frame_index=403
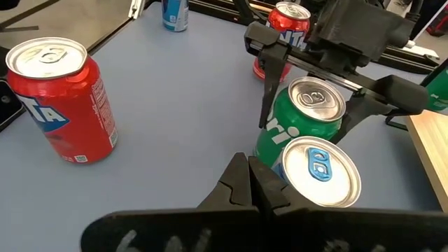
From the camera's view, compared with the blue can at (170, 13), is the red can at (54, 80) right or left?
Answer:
left
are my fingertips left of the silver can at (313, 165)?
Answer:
yes
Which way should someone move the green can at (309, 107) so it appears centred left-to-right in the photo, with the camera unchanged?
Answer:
left
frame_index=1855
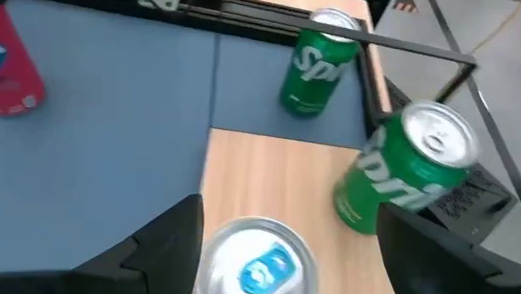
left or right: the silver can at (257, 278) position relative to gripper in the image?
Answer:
left
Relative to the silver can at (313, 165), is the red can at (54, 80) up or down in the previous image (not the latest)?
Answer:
up
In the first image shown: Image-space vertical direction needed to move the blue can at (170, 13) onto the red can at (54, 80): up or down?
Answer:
down
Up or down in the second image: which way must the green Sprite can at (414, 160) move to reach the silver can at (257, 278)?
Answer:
down
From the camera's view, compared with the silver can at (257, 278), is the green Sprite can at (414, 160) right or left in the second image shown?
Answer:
right
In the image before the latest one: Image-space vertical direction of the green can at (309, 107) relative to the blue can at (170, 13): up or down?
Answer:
down
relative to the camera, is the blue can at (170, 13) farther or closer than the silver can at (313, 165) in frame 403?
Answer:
farther
